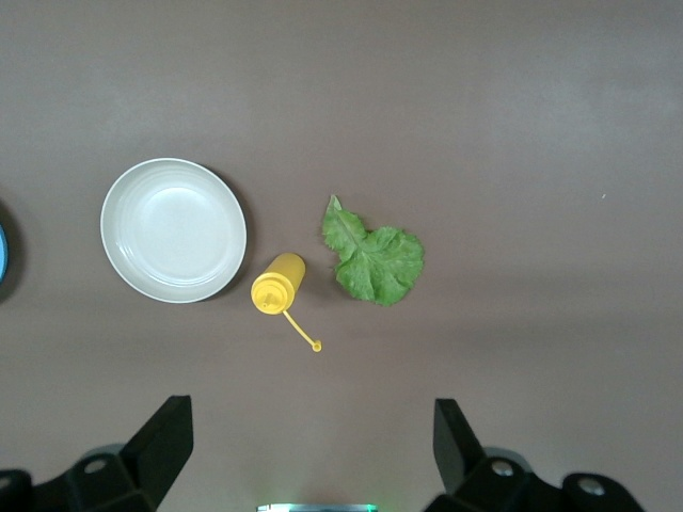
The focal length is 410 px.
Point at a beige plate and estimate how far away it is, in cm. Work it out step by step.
Location: (172, 229)
Edges: (100, 230), (245, 230)
Span in the image = 245 - 100 = 145 px
Physical span ≈ 19.7 cm
Distance = focal length * physical span / span in the image = 410 * 19.7 / 145 = 55.7 cm
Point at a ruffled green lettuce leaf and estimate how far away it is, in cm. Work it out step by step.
Location: (375, 259)
Edges: (322, 235), (414, 281)
Span in the image = sqrt((414 - 322)^2 + (281 - 235)^2) = 103 px
Physical span ≈ 14.4 cm
Distance = focal length * physical span / span in the image = 410 * 14.4 / 103 = 57.3 cm
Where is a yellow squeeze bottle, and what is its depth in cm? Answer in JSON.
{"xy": [276, 286], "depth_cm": 44.2}
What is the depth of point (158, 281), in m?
0.581
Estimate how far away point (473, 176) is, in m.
0.560
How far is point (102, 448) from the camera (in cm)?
64.9
